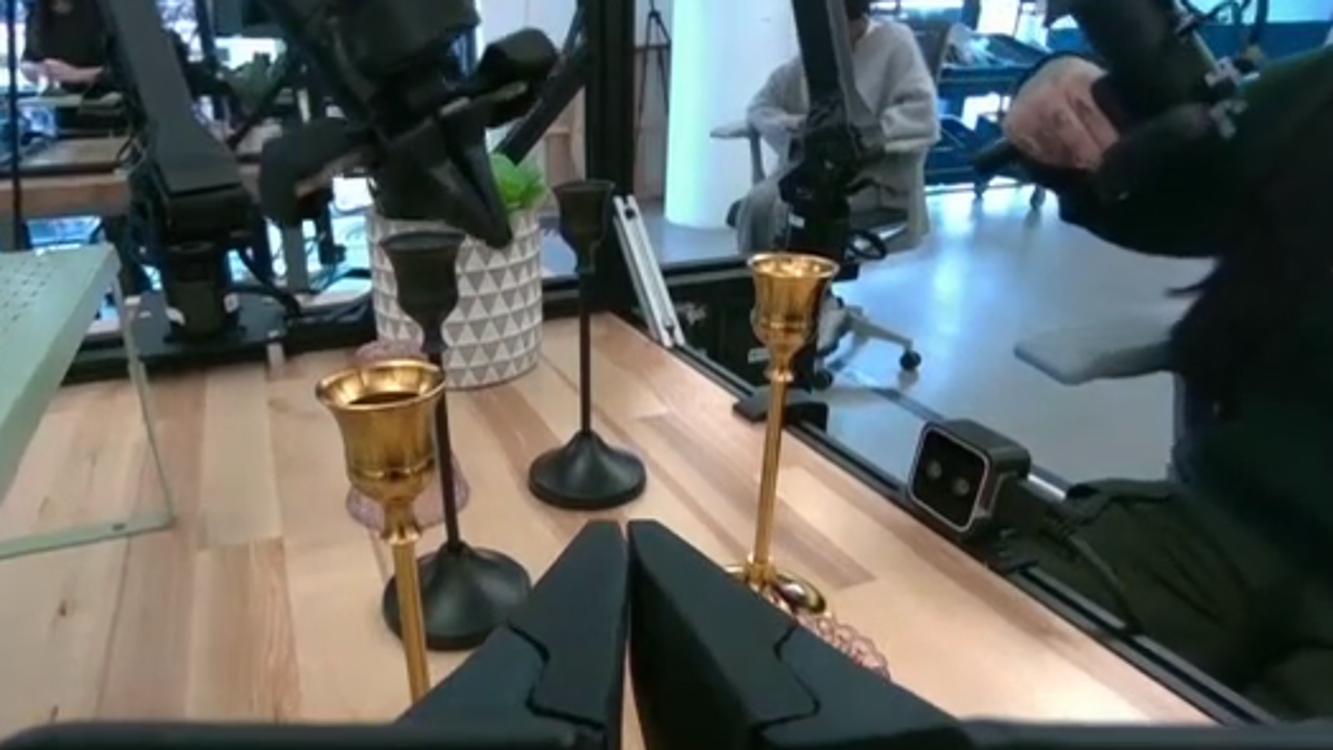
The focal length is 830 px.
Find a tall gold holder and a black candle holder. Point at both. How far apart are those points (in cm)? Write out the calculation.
Tall gold holder: at (380, 397), depth ≈ 20.8 cm
Black candle holder: at (588, 476), depth ≈ 47.0 cm
Gap in the image plane ≈ 7.4 cm
Depth gap = 47.0 − 20.8 = 26.2 cm
Total distance = √(gap in the image plane² + depth gap²) = √(7.4² + 26.2²) = 27.2 cm
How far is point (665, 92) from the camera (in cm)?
452.0
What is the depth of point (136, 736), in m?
0.035
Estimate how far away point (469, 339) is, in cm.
61.1
